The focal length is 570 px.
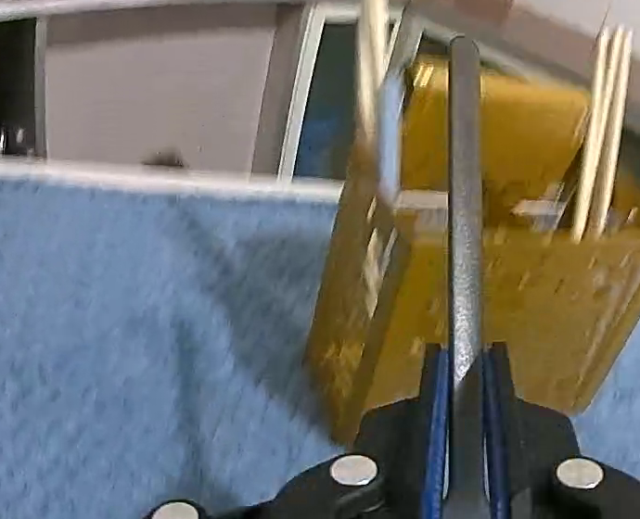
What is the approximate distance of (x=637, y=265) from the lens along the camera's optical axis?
0.777ft

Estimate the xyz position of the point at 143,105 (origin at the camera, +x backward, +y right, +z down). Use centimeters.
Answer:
(-111.9, -37.6, -30.5)

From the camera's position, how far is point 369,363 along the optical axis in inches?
9.24

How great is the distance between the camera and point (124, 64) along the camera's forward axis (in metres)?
1.027

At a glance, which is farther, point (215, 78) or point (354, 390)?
point (215, 78)

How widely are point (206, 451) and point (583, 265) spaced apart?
0.190 metres

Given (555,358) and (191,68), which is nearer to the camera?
(555,358)

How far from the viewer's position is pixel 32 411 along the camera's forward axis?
25.0 centimetres

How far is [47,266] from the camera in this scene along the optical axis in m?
0.331

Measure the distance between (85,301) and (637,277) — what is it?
298 millimetres

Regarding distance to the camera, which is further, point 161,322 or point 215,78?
point 215,78

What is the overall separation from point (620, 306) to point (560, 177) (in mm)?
82

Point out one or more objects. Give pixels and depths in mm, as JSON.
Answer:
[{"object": "grey spoon", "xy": [466, 225], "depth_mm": 134}, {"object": "yellow utensil holder", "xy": [558, 299], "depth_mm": 234}]

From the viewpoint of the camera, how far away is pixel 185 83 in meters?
1.157

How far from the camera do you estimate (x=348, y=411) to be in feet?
0.851

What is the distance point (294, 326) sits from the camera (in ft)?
1.099

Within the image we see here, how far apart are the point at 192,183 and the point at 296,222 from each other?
9.1cm

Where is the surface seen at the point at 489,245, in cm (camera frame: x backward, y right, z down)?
(-20.2, 6.1, -0.5)
